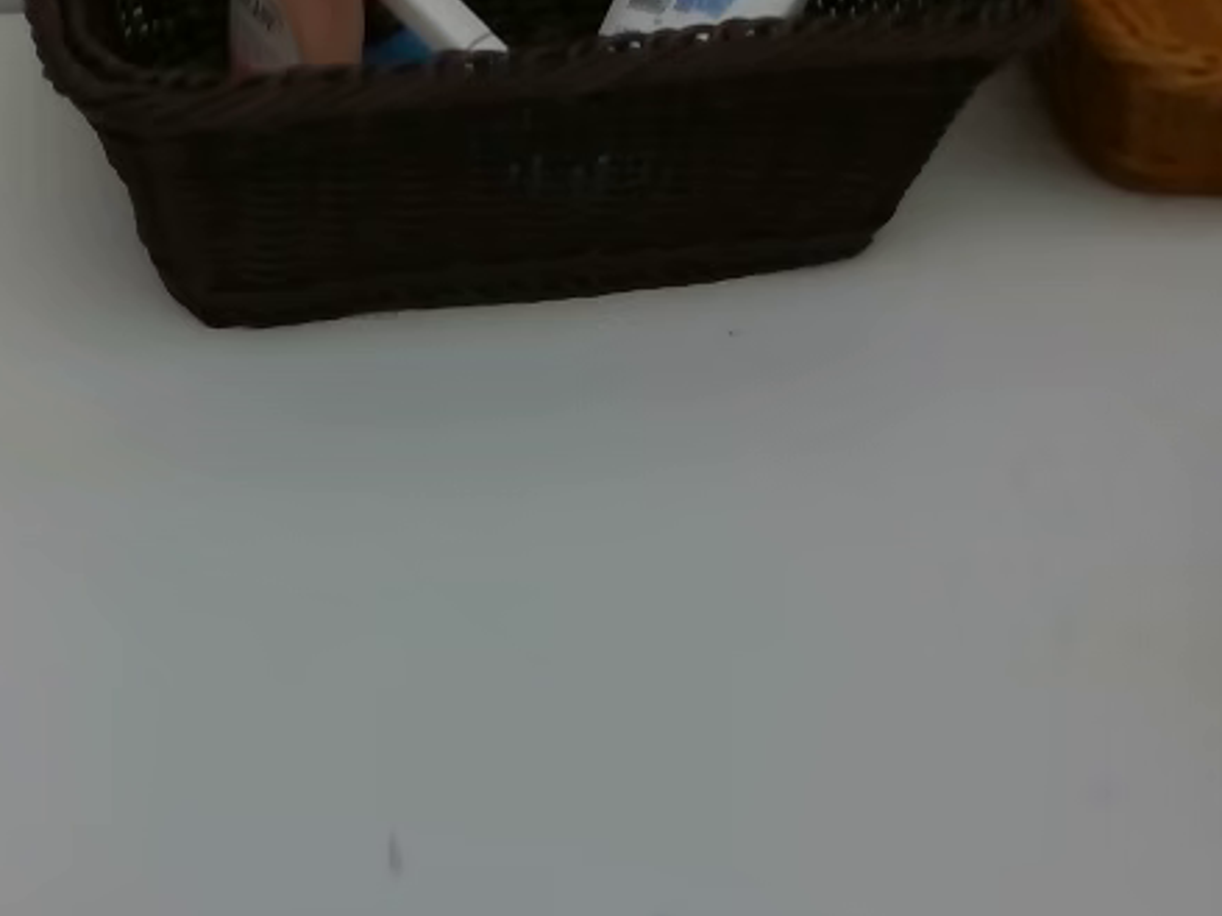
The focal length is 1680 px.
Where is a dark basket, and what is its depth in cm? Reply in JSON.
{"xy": [577, 162], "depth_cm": 46.2}
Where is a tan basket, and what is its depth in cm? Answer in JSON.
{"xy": [1159, 59], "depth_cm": 51.4}
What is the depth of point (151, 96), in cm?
41.2
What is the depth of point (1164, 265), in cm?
53.5
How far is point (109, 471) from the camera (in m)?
0.47
